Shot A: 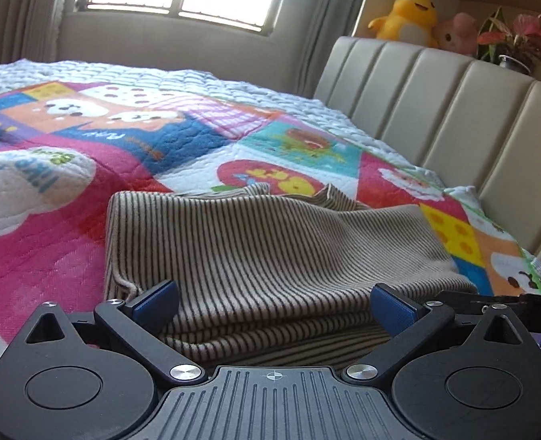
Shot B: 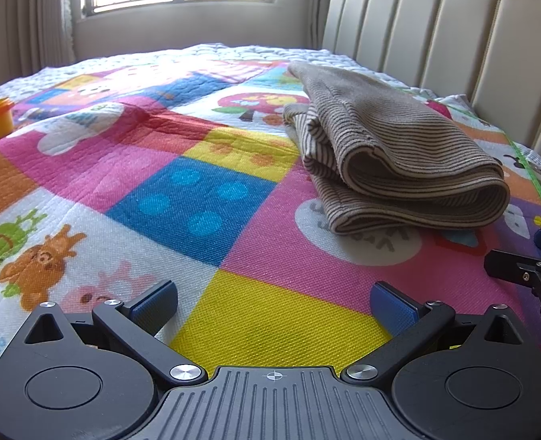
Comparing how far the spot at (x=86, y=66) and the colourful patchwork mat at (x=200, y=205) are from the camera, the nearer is the colourful patchwork mat at (x=200, y=205).
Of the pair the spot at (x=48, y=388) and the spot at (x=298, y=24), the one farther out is the spot at (x=298, y=24).
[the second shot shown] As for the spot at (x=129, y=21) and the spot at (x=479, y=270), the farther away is the spot at (x=129, y=21).
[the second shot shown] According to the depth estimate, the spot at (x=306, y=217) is 20.3 cm from the camera.
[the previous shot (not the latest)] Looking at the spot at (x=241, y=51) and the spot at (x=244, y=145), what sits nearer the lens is the spot at (x=244, y=145).
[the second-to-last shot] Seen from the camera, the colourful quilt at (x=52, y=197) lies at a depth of 18.4 cm.
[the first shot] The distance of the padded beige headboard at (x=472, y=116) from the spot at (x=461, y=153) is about 8.9 cm.
